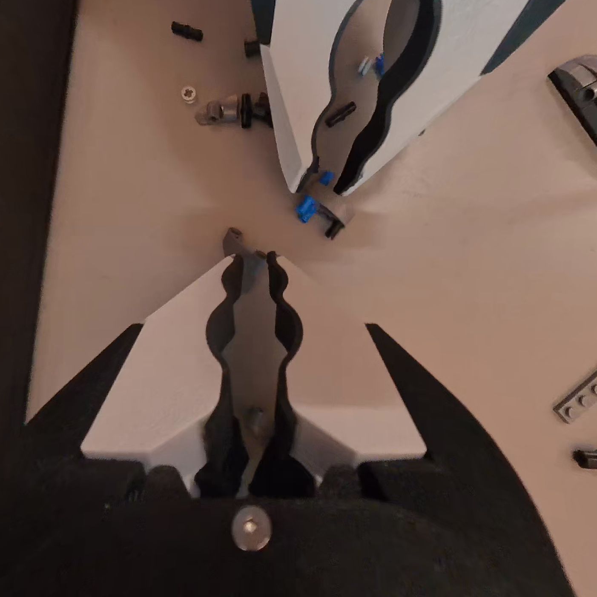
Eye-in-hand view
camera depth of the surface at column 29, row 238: 147 mm
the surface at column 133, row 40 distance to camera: 171 mm
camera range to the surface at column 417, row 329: 176 mm
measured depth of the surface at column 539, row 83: 192 mm
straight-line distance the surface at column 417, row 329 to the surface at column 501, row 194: 80 mm
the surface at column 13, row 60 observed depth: 144 mm
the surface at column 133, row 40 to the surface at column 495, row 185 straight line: 203 mm
